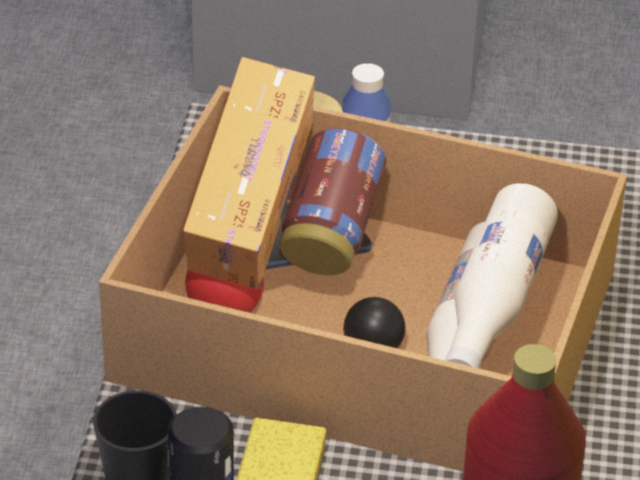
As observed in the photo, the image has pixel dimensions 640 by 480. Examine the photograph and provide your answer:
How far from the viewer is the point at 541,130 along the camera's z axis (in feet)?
11.11

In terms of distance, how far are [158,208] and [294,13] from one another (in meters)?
1.32

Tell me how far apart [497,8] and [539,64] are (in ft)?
0.53

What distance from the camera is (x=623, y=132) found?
11.109ft

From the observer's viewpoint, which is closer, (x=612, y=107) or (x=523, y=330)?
(x=523, y=330)

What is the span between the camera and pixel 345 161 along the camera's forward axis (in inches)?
80.15

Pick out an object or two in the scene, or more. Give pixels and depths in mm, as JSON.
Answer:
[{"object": "box", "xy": [249, 173], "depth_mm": 1958}, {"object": "bottle", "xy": [501, 270], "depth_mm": 1969}]

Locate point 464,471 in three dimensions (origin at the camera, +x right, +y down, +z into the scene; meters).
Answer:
(0.108, 0.173, 1.679)

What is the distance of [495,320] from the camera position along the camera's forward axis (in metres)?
1.95

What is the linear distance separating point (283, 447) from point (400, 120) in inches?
59.92

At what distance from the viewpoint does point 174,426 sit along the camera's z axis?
5.890 feet

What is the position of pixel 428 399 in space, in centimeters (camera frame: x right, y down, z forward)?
(9.2, 13.5, 190.5)

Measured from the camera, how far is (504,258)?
1.98 metres

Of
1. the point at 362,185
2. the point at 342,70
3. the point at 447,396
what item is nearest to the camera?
the point at 447,396

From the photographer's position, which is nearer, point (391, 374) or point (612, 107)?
point (391, 374)

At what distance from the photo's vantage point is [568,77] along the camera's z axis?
3.49 metres

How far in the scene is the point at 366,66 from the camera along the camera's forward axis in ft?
7.20

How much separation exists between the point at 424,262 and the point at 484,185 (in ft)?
0.31
